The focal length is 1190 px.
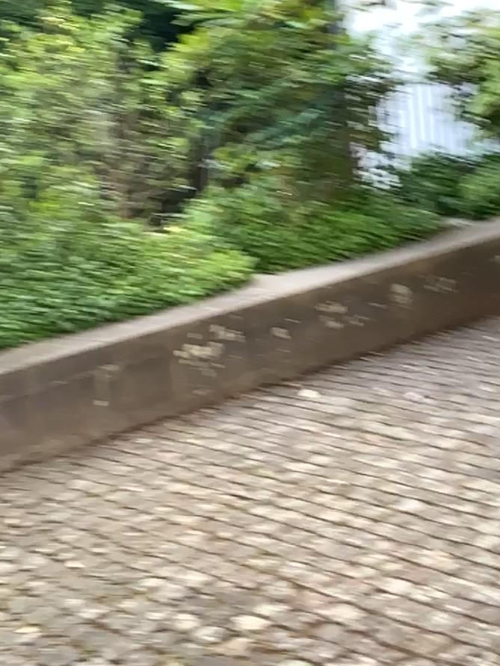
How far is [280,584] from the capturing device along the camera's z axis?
10.7ft

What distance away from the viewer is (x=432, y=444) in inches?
172

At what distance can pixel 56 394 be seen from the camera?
499 centimetres

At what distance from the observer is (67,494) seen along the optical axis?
4.12m

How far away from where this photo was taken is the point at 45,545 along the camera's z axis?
12.0 feet

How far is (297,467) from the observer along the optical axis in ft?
13.9

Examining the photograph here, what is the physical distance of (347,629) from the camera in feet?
9.82
